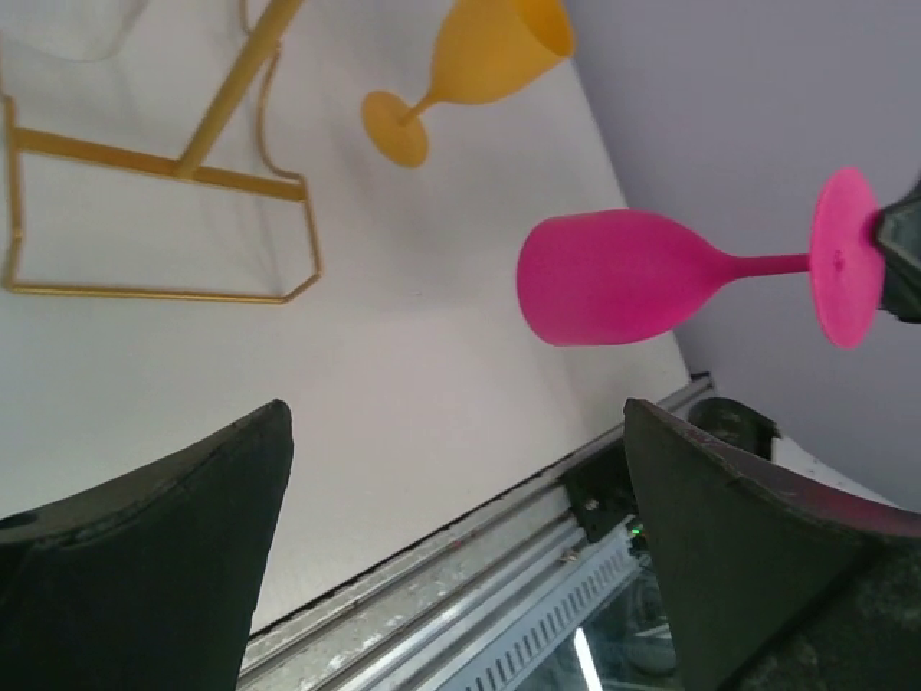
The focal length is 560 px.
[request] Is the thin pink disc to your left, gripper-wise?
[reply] Nope
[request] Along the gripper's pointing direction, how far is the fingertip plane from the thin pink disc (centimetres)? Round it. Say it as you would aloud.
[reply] Nine centimetres
